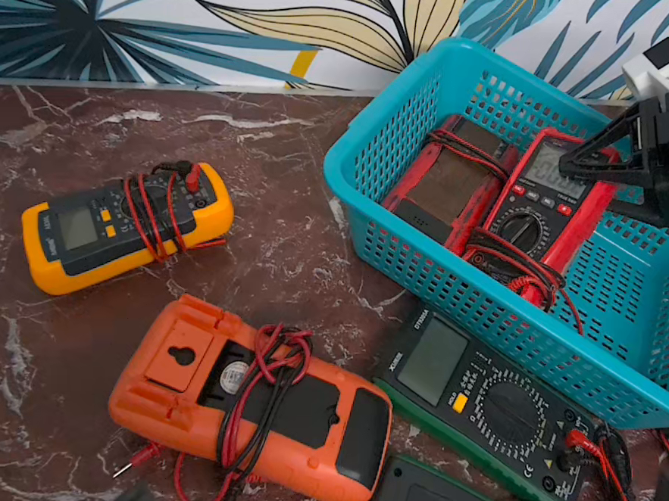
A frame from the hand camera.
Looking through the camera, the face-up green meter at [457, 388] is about 0.392 m away.
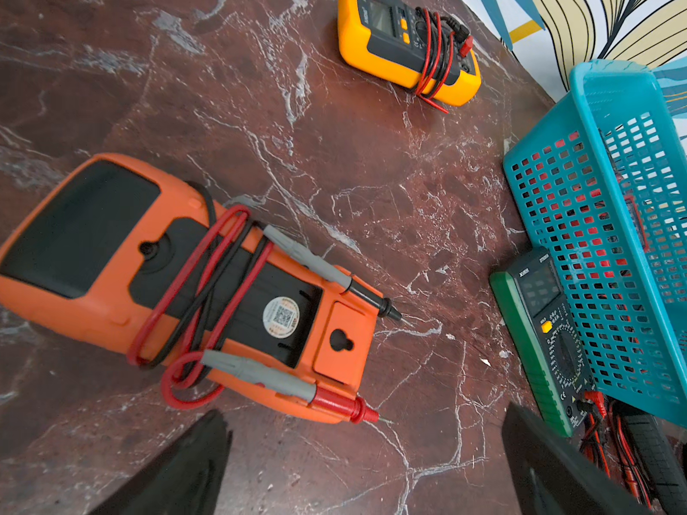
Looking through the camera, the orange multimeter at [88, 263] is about 0.116 m away.
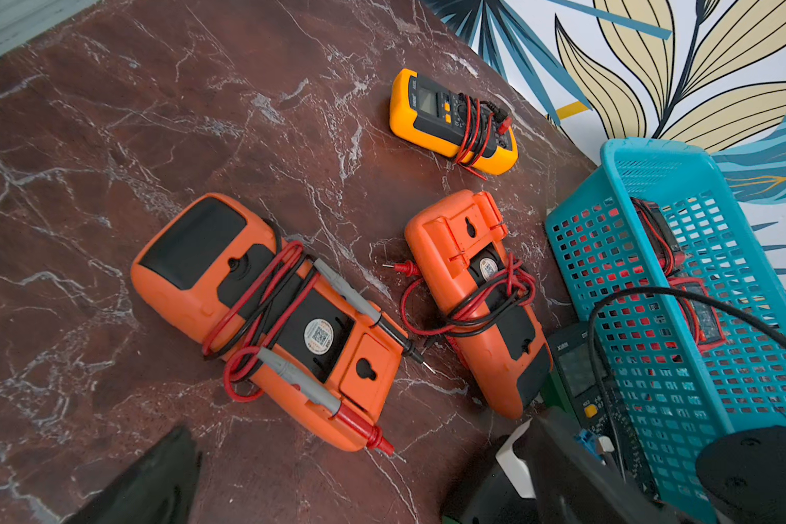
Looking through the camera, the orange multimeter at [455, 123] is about 0.340 m away.
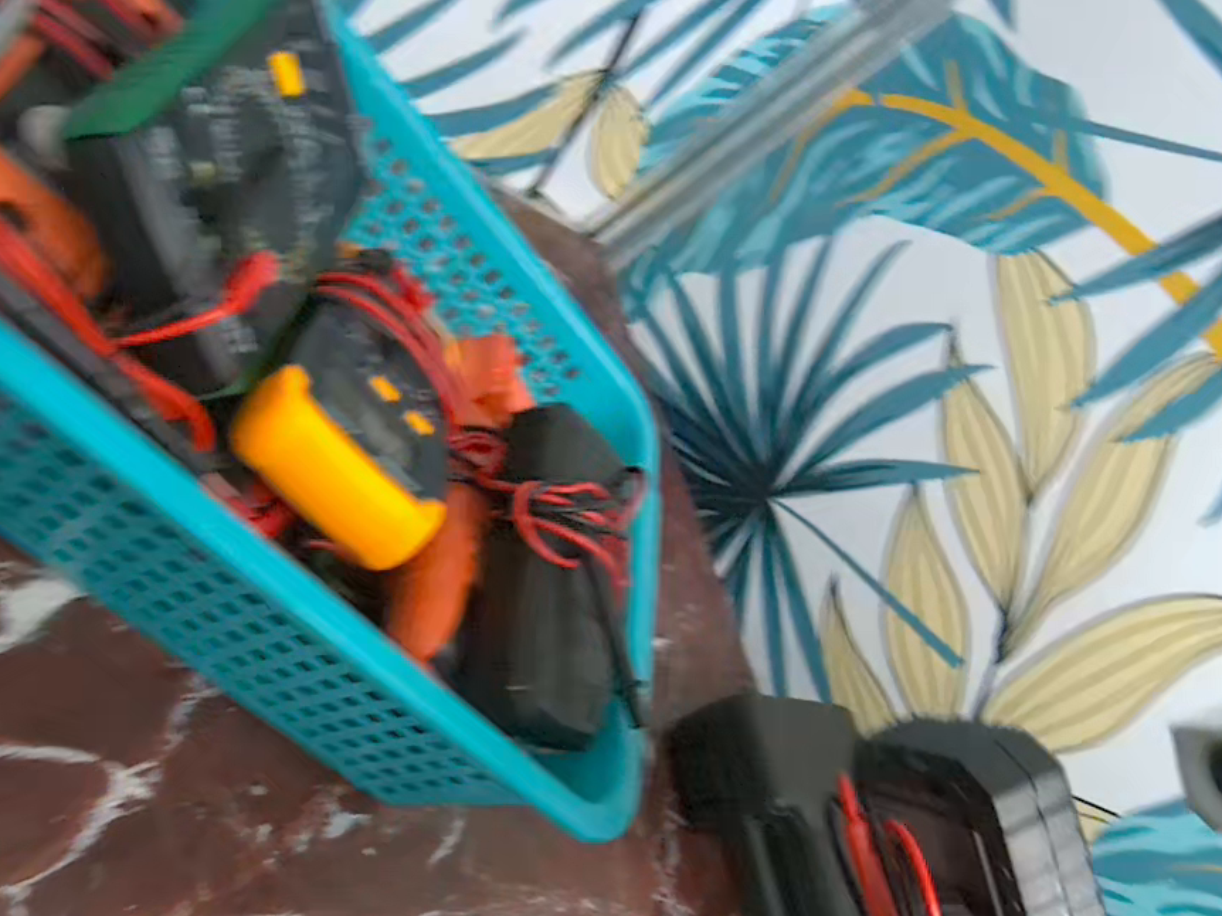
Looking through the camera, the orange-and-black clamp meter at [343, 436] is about 0.300 m away.
